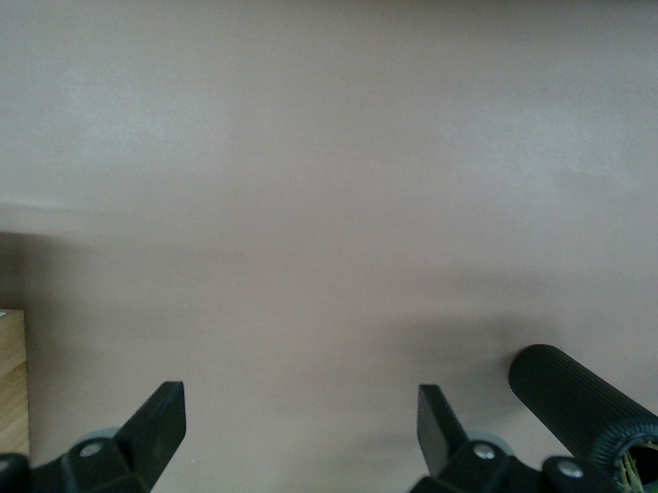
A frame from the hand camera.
distance from camera to pixel column 309, row 256 = 22in
the black ribbed cylinder located at column 581, row 400 camera distance = 18in
pixel column 255, row 58 distance from viewpoint = 20in
